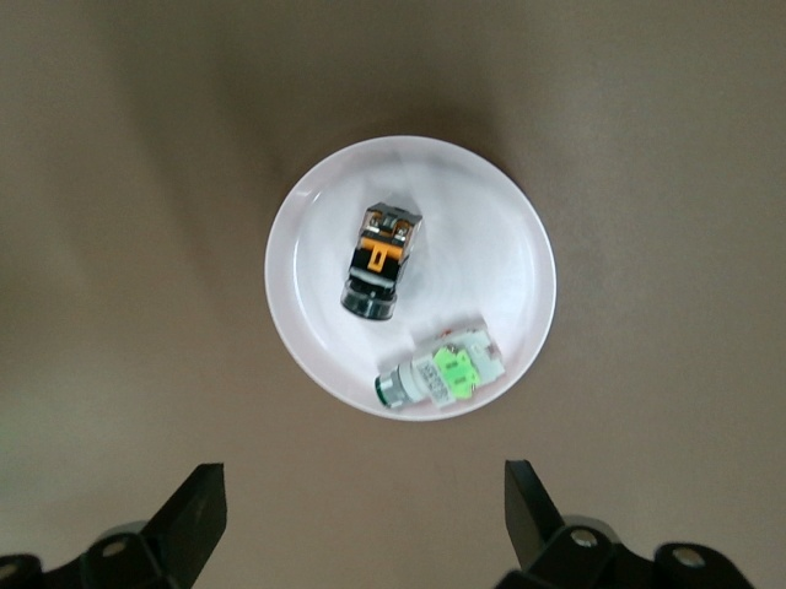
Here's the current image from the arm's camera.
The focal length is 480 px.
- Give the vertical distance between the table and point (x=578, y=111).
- Point (x=578, y=111) is 0.0 centimeters above the table.
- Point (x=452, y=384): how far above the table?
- Measured up from the table, point (x=452, y=384) is at 2.7 centimeters.
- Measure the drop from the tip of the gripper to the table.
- The tool tip's height over the table is 16.3 centimeters.
